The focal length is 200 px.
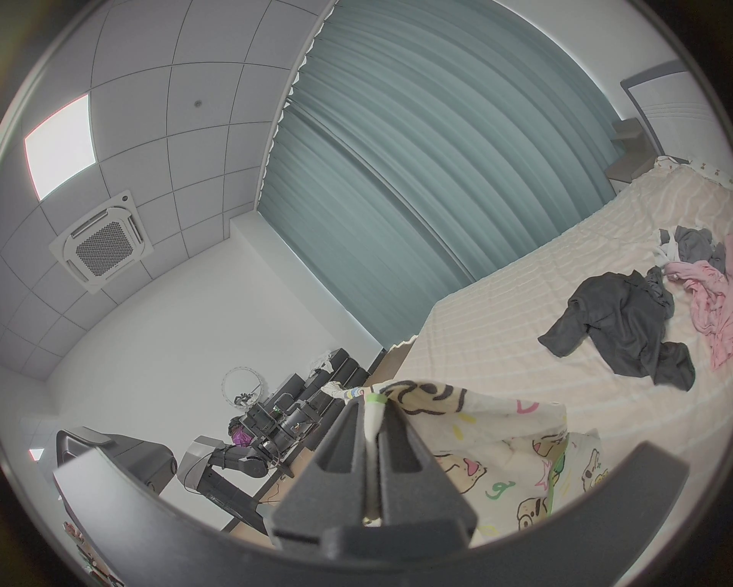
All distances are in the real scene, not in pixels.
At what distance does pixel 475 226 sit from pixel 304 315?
219.5cm

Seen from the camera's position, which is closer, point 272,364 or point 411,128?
point 411,128

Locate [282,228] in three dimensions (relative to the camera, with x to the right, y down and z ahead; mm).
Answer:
(-1181, -921, 2586)

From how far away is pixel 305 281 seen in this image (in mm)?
2633

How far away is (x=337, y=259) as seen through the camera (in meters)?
2.320

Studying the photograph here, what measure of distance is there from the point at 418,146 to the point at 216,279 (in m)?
2.828

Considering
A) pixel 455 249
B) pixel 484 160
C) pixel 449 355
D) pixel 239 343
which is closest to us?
pixel 449 355

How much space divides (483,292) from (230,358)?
8.838 feet

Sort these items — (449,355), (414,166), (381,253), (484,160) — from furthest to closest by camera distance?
(381,253), (414,166), (484,160), (449,355)

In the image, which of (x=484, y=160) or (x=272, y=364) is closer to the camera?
(x=484, y=160)

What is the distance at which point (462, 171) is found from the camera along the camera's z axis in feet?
3.821

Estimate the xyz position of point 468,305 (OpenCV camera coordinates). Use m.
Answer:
(0.645, 0.076, 1.164)

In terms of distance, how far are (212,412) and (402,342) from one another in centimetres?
250.4

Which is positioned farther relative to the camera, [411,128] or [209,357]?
[209,357]

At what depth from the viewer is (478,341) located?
0.835 metres

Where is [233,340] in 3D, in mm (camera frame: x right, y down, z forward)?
(-1662, 587, 2167)

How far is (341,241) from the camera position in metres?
2.129

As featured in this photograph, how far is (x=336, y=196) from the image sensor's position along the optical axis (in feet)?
6.016

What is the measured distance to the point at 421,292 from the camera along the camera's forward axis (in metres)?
1.930

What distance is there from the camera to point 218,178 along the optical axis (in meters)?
1.684

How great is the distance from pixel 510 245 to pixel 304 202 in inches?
82.63

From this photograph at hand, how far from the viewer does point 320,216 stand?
208.9cm

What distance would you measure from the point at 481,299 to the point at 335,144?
5.730ft
